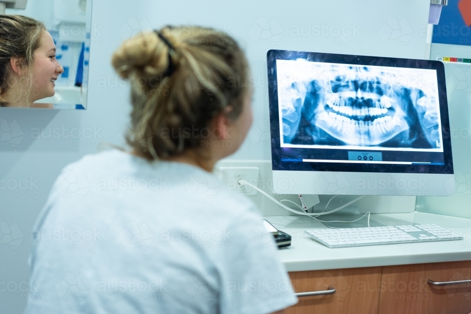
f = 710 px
Prompt: distance camera the computer monitor
Response: 200 centimetres

Prompt: Need depth of the white power cable at x=292, y=210 from the camera.
Response: 204 centimetres

Prompt: closer one? the spot at pixel x=134, y=143 / the white wireless keyboard
Response: The spot at pixel x=134, y=143

Prompt: I'd like the distance from the camera to the spot at pixel x=157, y=262.
Response: 128 centimetres

Prompt: camera to the spot at pixel x=286, y=12 distance pls
Response: 213 centimetres

